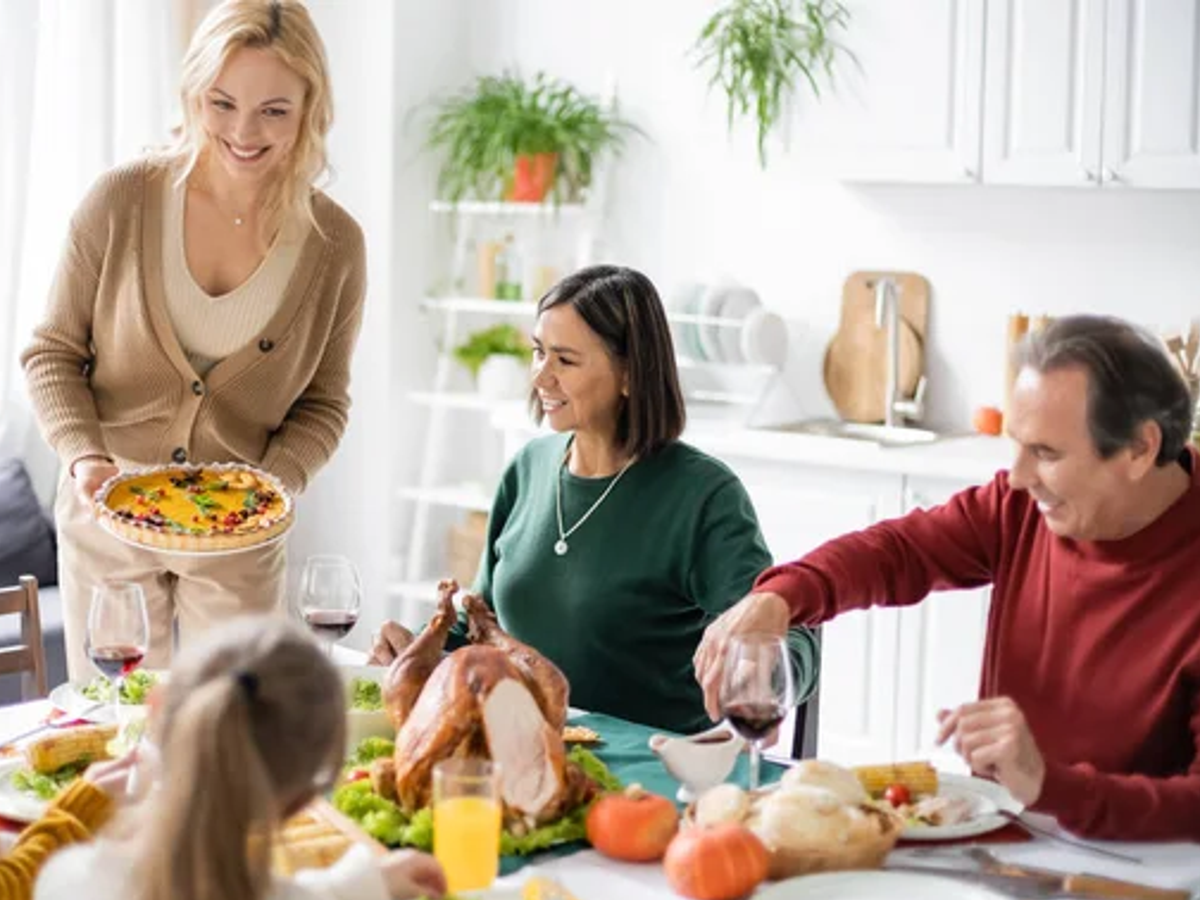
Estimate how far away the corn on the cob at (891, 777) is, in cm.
213.9
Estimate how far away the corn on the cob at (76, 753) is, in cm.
227.3
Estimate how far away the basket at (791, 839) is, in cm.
193.0
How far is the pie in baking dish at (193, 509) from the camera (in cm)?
280.7
